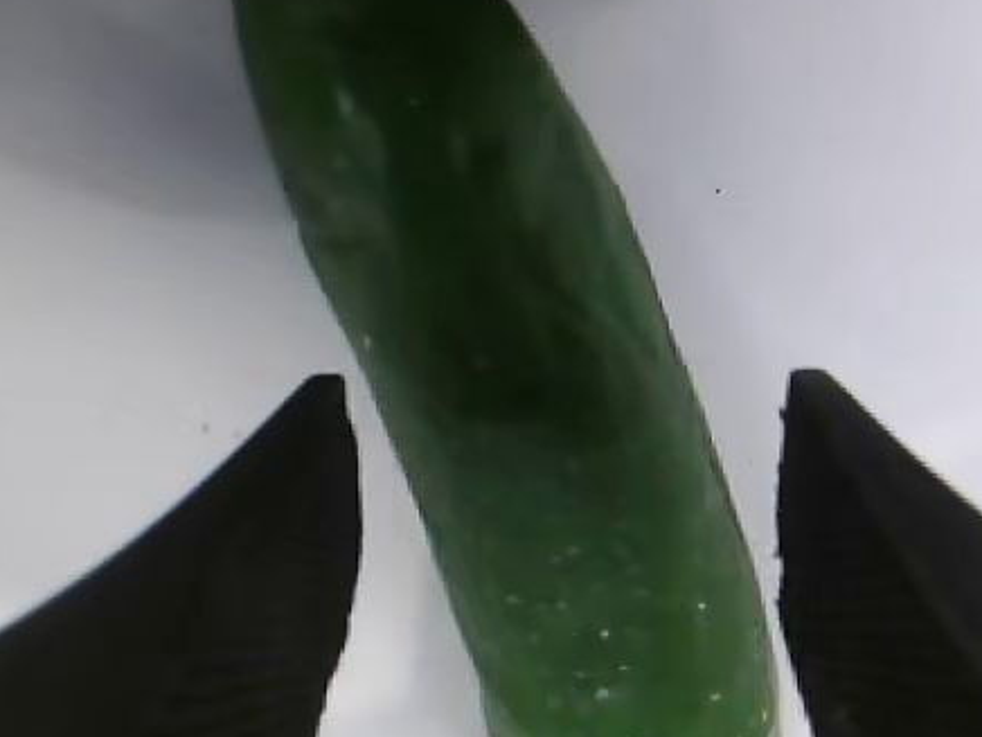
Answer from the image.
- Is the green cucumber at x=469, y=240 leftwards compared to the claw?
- Yes
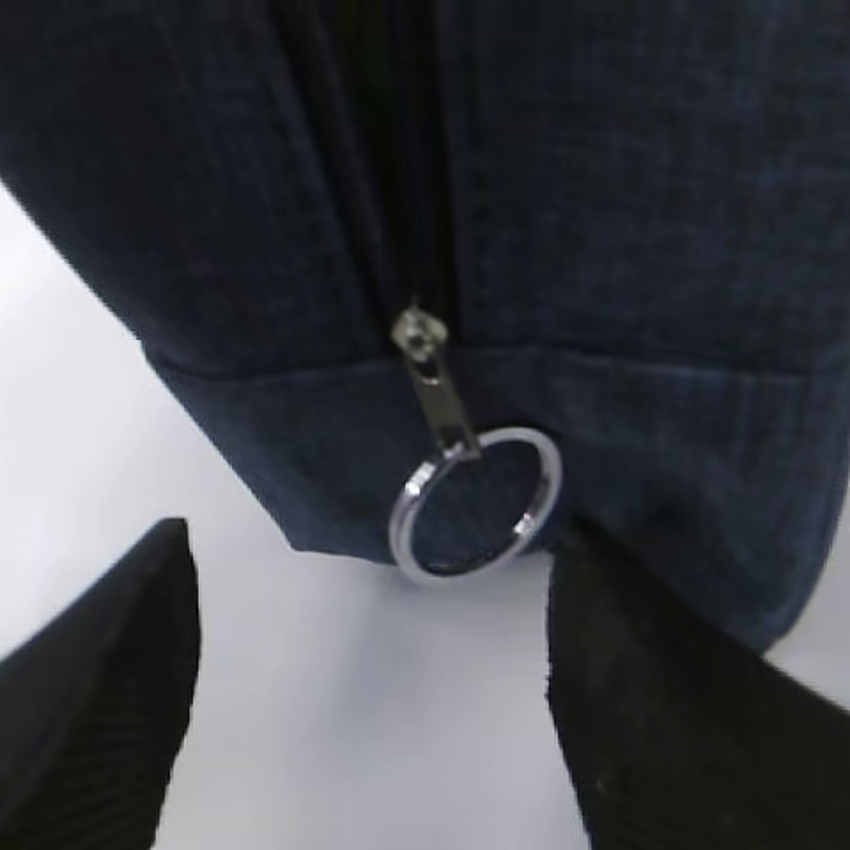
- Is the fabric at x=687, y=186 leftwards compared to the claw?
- No
